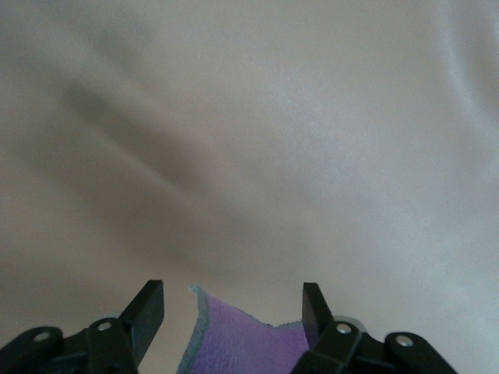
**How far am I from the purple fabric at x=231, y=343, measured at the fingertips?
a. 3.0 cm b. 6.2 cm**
a. 3.0 cm

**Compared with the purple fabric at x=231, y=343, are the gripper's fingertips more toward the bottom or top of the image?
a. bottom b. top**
b. top

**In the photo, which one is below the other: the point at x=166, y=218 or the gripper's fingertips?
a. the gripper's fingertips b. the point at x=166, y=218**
a. the gripper's fingertips

